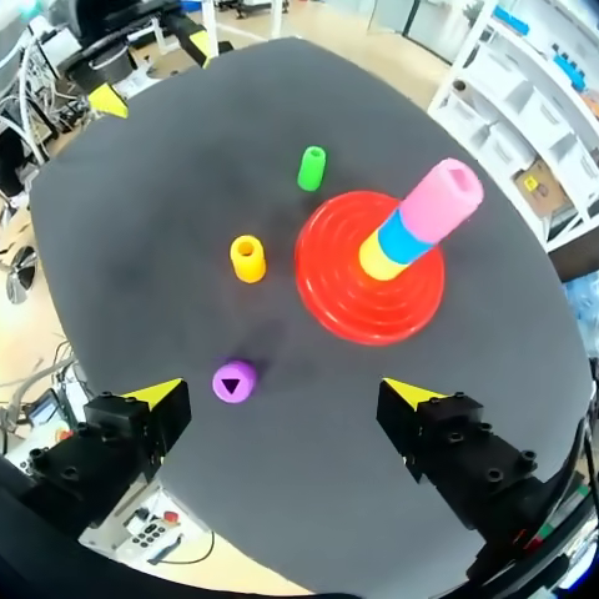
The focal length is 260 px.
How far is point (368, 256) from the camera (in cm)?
23.6
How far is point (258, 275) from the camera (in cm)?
25.6
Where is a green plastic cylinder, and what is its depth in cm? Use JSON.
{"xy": [312, 167], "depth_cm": 26.1}
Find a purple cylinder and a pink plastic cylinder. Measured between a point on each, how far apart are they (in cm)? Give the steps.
Purple cylinder: pixel (235, 379), depth: about 20.0 cm
Pink plastic cylinder: pixel (446, 199), depth: about 12.7 cm
Difference in the image plane: about 18.3 cm
Depth difference = 20.0 - 12.7 = 7.3 cm
Straight-line distance = sqrt(difference in the image plane^2 + depth difference^2) = sqrt(18.3^2 + 7.3^2) = 19.7 cm
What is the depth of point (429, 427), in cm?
6.2
